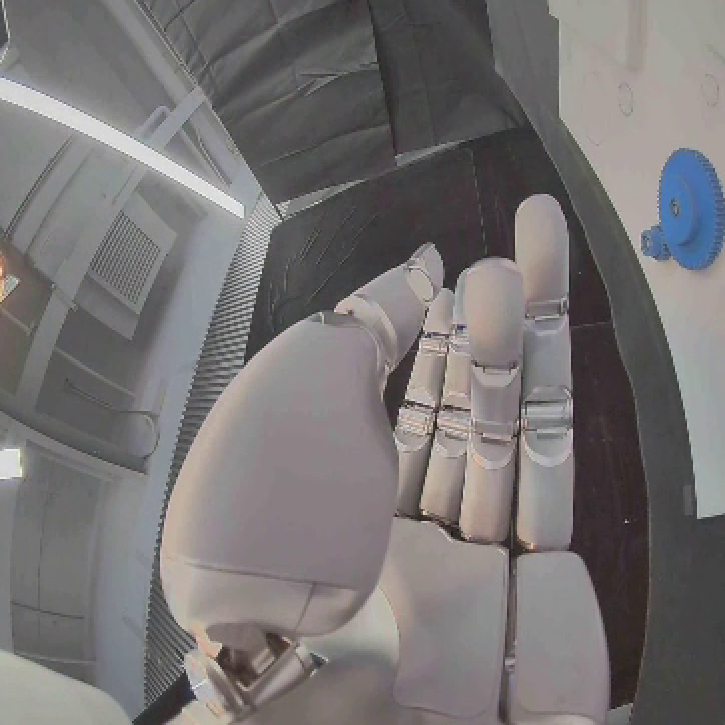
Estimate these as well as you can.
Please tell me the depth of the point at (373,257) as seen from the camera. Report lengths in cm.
Around 99.5 cm.
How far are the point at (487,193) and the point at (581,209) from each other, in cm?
Around 71.4 cm.
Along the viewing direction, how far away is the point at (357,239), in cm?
Around 107.2 cm.
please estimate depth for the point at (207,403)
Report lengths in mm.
Around 1202 mm.
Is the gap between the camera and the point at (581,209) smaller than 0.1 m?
No.
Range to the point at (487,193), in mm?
Around 838 mm.
